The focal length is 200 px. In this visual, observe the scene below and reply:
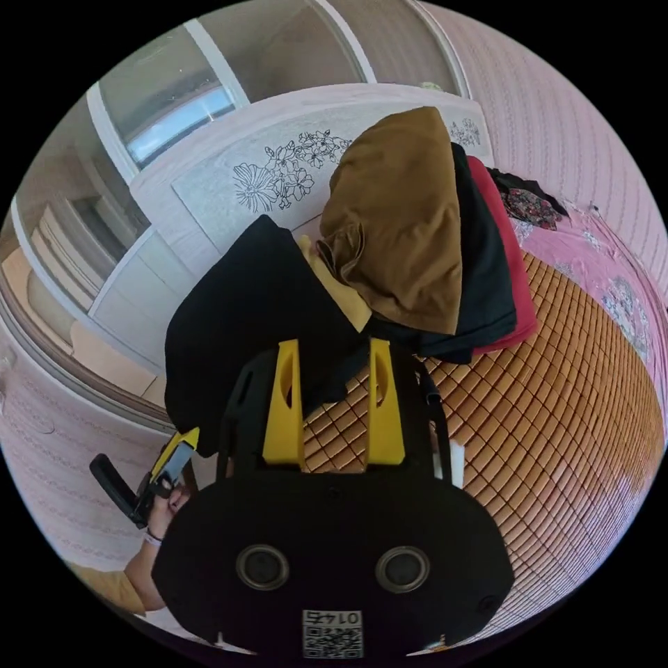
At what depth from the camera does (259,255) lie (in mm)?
226

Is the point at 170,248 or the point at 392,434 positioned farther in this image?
the point at 170,248

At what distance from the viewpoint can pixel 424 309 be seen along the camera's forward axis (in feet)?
0.614

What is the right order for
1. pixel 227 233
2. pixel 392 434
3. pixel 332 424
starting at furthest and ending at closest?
pixel 227 233 > pixel 332 424 > pixel 392 434

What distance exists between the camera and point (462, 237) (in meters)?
0.166

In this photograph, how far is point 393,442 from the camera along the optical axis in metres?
0.062

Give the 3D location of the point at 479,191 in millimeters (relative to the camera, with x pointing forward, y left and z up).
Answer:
(145, -162, 168)

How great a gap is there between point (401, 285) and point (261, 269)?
164mm

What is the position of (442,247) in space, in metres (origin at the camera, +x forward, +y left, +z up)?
(0.171, -0.111, 0.096)

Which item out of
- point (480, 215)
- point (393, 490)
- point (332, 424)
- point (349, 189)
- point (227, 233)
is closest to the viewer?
point (393, 490)

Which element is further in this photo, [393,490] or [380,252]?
[380,252]

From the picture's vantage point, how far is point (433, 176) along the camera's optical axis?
0.159m

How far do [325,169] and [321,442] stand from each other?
0.648 meters

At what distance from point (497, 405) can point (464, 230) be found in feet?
0.767

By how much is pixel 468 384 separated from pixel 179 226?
2.277 ft

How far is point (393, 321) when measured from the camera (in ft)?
0.674

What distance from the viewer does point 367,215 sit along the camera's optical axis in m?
0.209

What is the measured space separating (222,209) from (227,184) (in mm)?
65

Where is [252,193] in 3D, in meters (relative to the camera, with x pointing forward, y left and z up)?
(0.393, 0.214, 0.377)

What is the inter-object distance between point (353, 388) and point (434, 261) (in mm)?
216

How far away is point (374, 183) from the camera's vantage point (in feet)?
0.647

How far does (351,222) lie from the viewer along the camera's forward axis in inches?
8.79
